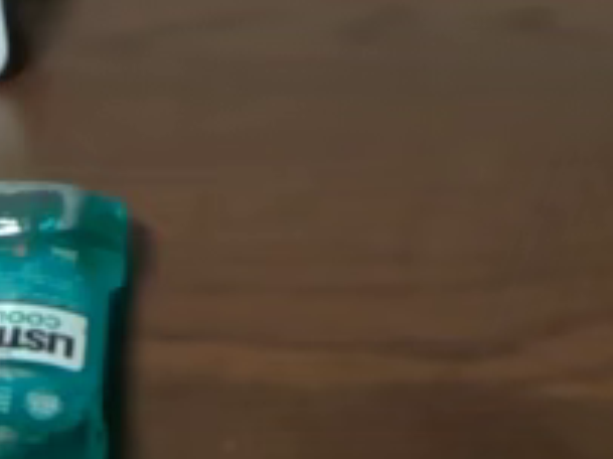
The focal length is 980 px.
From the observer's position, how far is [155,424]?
1.050 feet

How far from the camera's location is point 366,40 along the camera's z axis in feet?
1.71

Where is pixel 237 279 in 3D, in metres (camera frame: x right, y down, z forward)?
(-0.026, 0.018, 0.374)

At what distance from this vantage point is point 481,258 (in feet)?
1.25

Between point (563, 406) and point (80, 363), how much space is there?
0.15 m

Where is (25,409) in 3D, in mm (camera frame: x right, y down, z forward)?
(-78, 49, 276)

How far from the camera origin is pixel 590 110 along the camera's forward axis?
460 mm

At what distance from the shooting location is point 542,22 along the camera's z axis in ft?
1.74

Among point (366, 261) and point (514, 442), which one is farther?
point (366, 261)

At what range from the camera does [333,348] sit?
345 mm

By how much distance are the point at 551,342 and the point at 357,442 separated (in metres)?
0.08

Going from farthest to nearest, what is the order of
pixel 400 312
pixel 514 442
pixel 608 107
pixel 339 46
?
pixel 339 46, pixel 608 107, pixel 400 312, pixel 514 442

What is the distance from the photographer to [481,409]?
32.3 cm

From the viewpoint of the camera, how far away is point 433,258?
14.99 inches

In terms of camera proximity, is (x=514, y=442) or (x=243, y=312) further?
(x=243, y=312)

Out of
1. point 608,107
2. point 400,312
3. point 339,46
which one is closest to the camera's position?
point 400,312

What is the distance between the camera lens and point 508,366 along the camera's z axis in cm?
33.7

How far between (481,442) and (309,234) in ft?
0.38

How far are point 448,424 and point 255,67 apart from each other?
24.3cm

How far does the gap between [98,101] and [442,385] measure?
9.39 inches

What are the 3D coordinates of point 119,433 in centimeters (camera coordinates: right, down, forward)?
(-5.9, 6.4, 31.8)

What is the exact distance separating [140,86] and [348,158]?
12.4cm
